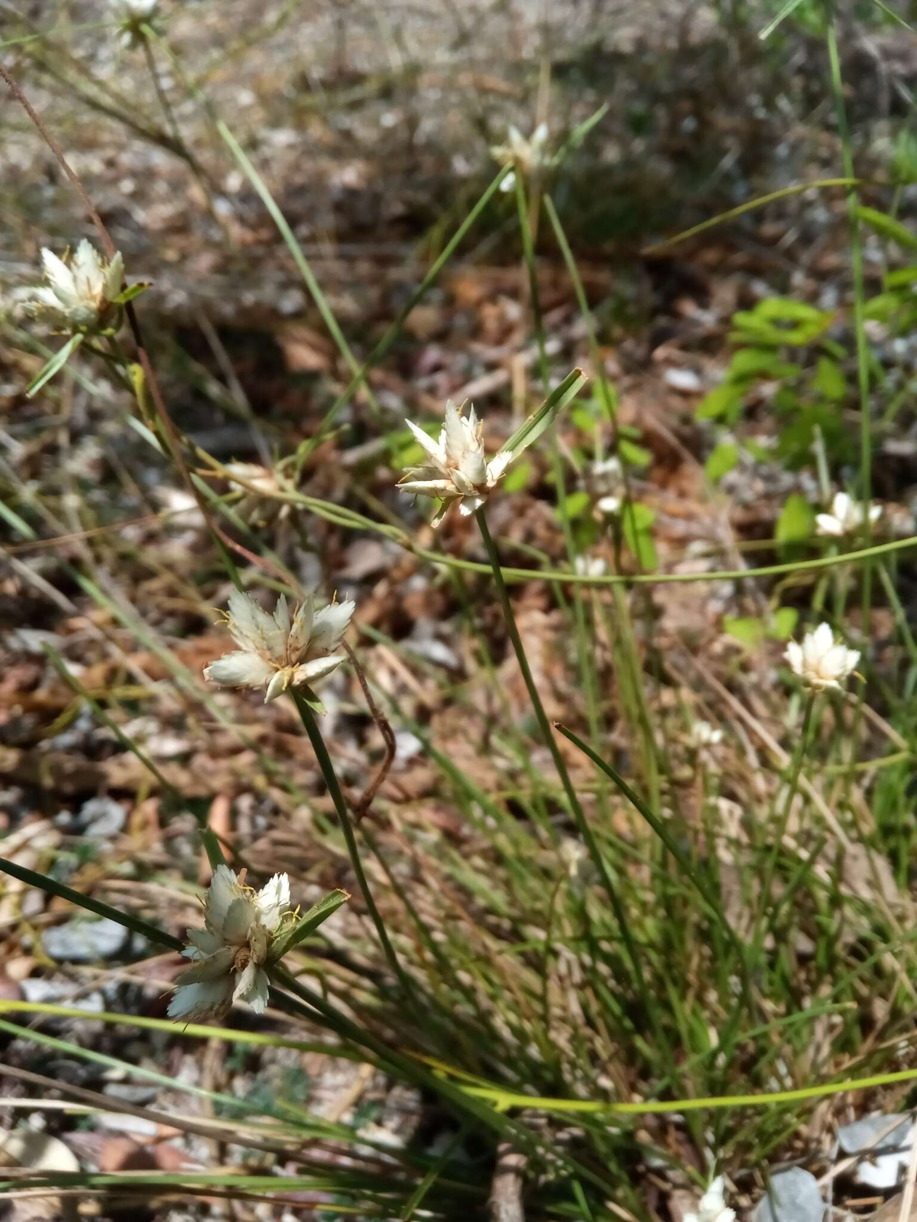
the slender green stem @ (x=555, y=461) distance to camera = 227 millimetres.
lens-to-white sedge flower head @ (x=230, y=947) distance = 135 millimetres.
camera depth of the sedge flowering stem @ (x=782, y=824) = 186 millimetres.
